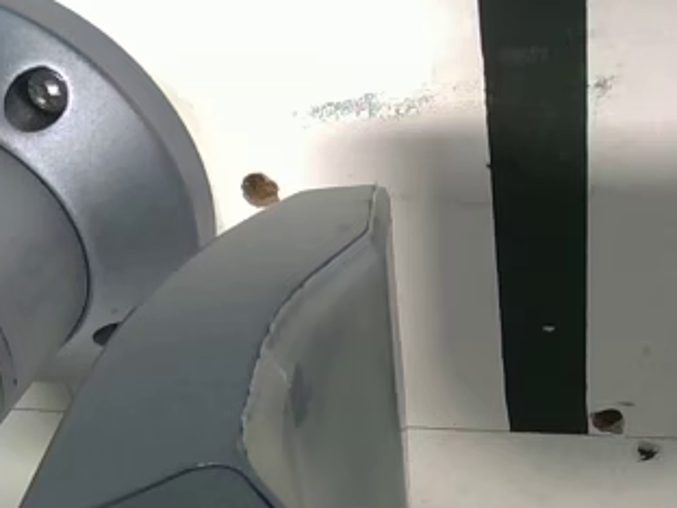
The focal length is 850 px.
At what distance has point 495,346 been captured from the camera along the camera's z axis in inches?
8.06

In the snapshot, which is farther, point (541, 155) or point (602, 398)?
point (602, 398)

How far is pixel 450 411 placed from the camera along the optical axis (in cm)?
21.9

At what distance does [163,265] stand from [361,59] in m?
0.065

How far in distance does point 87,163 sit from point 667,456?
157 mm

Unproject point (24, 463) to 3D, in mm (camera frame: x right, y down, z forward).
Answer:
(-99, 66, 271)

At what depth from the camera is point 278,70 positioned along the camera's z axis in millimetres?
177

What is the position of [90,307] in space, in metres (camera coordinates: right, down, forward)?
(-0.056, 0.012, 0.196)

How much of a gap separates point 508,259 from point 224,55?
76 mm

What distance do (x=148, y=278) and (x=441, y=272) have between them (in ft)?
0.220

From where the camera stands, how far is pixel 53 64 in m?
0.173

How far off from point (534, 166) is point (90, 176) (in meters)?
0.093

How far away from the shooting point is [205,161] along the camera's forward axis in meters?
0.194

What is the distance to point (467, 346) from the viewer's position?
0.678 feet

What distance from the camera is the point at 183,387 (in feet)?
0.277

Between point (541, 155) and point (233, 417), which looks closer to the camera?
point (233, 417)

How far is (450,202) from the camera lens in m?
0.185

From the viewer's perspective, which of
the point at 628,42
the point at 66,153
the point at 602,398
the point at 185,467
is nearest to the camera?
the point at 185,467

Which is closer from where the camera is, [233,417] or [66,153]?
[233,417]

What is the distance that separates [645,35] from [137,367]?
11.6 cm

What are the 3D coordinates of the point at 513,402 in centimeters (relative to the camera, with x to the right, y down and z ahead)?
(4.5, 3.8, 21.3)

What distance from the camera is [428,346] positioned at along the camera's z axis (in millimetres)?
209

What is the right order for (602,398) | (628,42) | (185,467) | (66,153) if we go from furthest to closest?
(602,398), (66,153), (628,42), (185,467)
